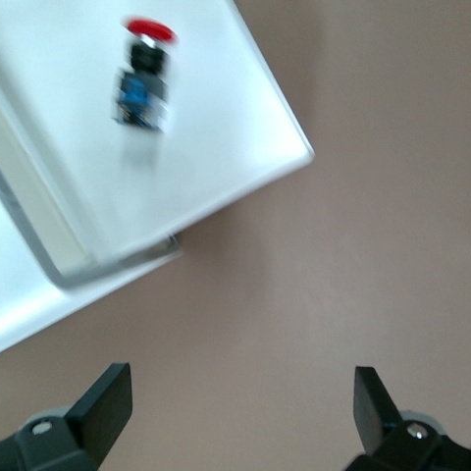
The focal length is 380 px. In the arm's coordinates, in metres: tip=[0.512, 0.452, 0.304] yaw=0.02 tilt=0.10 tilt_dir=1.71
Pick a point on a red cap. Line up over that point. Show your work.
Red cap: pixel (152, 28)
Spot straight below the gripper: (263, 282)
Gap right in the picture ≈ -0.088 m
Gap up in the picture ≈ 0.237 m
Picture right, in the arm's axes = (cos(yaw), sin(yaw)) = (cos(0.02), sin(0.02)) = (1.000, 0.020)
Picture up, in the arm's axes = (-sin(yaw), cos(yaw)) = (-0.020, 1.000)
Move = gap right × picture right + gap up × picture up = -0.088 × (1.000, 0.020) + 0.237 × (-0.020, 1.000) = (-0.093, 0.235) m
Target = tip + move = (0.512, 0.452) + (-0.093, 0.235) = (0.419, 0.687) m
Distance to move = √((-0.093)² + 0.235²) = 0.253 m
Already lined up (within 0.02 m)? 0.253 ≥ 0.02, so no
